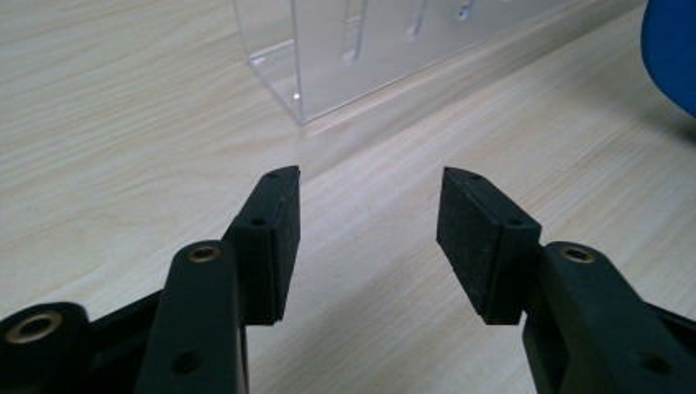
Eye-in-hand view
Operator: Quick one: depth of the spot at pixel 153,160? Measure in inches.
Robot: approximately 6.8 inches
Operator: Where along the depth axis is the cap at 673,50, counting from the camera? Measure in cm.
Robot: approximately 16.7 centimeters
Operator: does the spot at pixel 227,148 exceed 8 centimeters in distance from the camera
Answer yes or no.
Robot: yes
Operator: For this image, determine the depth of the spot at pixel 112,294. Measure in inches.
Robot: approximately 5.4 inches
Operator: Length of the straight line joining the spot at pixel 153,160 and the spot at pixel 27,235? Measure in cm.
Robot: approximately 5.8 centimeters
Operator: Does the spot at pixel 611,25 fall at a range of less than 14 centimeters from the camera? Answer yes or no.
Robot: no
